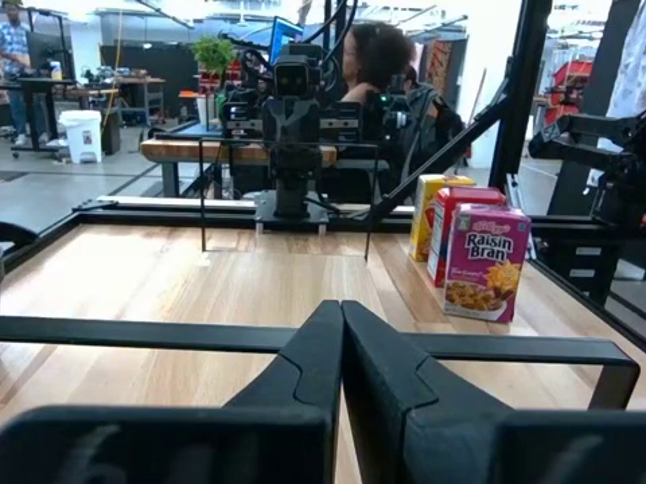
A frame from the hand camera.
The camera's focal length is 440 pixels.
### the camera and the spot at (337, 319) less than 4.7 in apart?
yes

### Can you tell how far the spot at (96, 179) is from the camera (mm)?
4724 mm

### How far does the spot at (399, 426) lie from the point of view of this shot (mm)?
62 mm

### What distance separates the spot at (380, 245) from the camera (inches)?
28.8 in

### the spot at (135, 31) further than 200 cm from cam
yes

